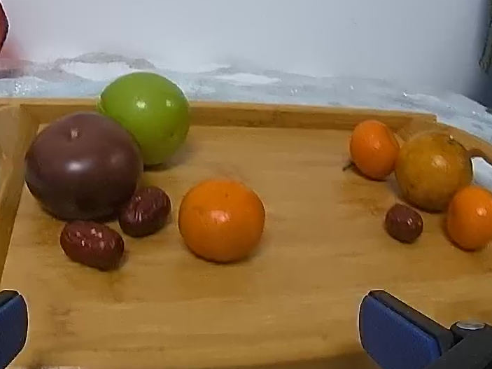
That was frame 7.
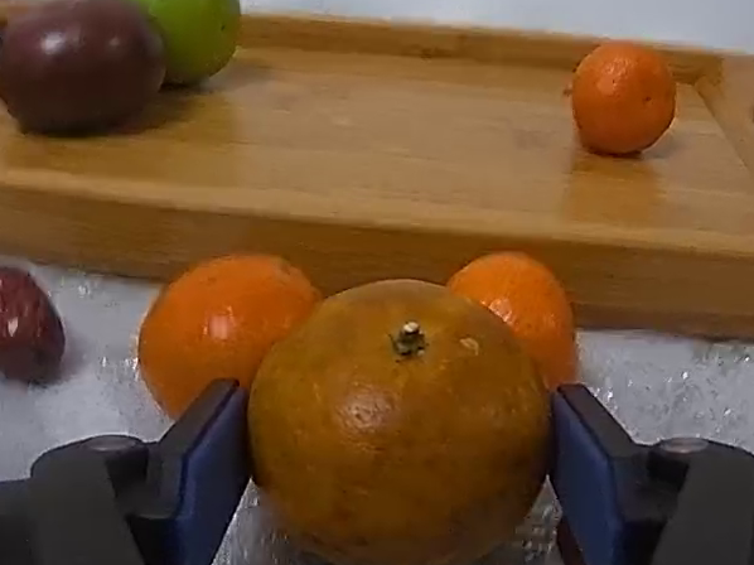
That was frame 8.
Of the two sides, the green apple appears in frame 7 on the left.
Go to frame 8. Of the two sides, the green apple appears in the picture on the left.
